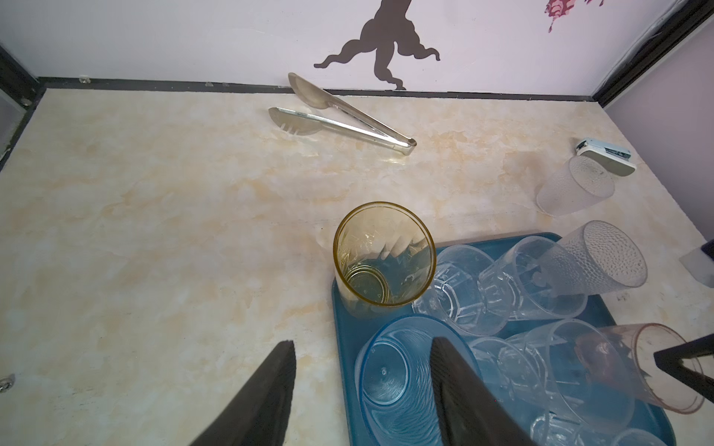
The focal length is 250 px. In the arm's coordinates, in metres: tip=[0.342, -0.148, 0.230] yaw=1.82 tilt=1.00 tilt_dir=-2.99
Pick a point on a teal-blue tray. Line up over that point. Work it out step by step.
Teal-blue tray: at (340, 335)
Where the gripper would land: (330, 364)
Error right in the image: about 0.010 m
Error up in the image: about 0.027 m
Image right, in the arm's axes = (cos(yaw), sin(yaw)) = (cos(1.82), sin(1.82)) = (-0.247, 0.969)
Image up, in the arm's axes = (-sin(yaw), cos(yaw)) = (-0.969, -0.247)
Move = error right * image right + error up * image up = 0.010 * (-0.247, 0.969) + 0.027 * (-0.969, -0.247) = (-0.029, 0.003) m
Target = tip + move = (0.342, -0.148) + (-0.029, 0.003) = (0.313, -0.145) m
Length of the move = sqrt((-0.029)^2 + 0.003^2) = 0.029 m
Lined up before the move (within 0.02 m)? 0.029 >= 0.02, so no
